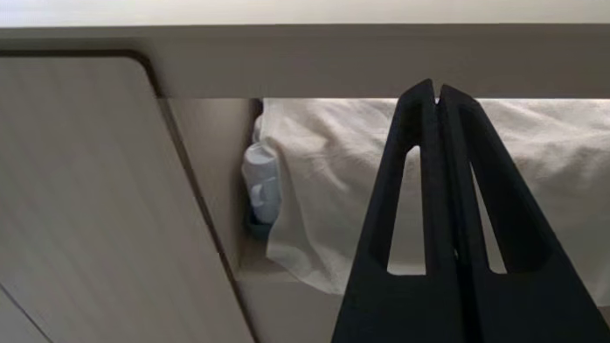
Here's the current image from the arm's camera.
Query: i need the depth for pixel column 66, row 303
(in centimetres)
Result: 111.4 cm
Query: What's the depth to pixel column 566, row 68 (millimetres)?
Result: 579 mm
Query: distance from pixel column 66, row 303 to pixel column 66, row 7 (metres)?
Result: 0.615 m
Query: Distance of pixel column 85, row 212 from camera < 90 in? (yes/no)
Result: yes
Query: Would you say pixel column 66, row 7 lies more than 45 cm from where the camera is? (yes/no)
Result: yes
